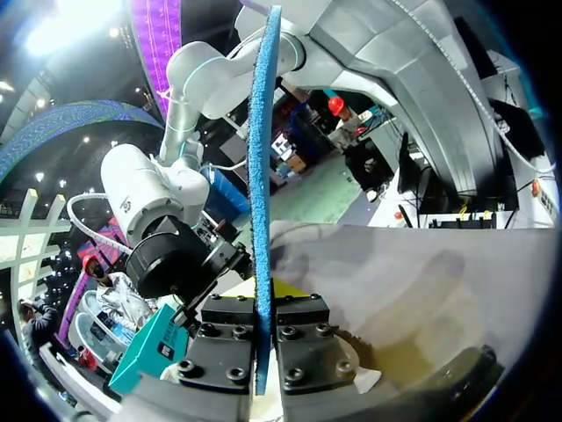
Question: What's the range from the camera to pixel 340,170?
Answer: Maybe 10.4 feet.

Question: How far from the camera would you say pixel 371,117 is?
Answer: Pixel 371,117 sits about 3.3 feet away.

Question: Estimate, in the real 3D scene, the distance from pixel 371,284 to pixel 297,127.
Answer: It comes to 17.7 feet.

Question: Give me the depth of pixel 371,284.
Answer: 0.8 feet or so.

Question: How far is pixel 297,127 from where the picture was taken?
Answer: I'd say 16.3 feet.

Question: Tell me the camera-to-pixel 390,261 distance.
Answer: That's 0.8 feet.

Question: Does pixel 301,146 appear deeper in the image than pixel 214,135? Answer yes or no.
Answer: No

